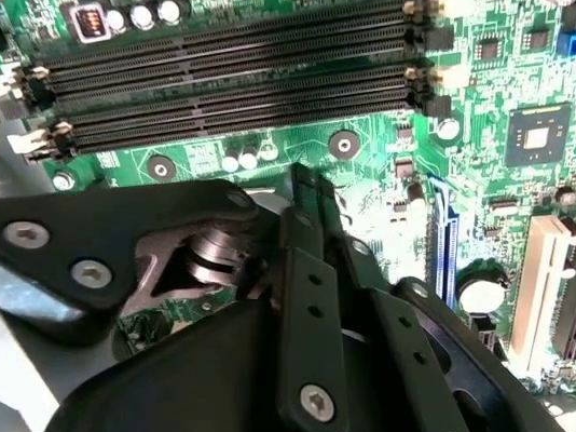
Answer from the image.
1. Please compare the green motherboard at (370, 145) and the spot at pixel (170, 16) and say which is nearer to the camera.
The spot at pixel (170, 16) is nearer.
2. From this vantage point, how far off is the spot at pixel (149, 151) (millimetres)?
Roughly 171 mm.
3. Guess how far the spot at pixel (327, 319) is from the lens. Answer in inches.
It's roughly 3.2 in from the lens.
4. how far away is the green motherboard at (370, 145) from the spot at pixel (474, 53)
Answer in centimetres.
Estimated: 4.6 cm.
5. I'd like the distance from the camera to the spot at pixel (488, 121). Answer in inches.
Estimated at 6.2 in.
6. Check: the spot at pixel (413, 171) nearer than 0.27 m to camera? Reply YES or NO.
YES
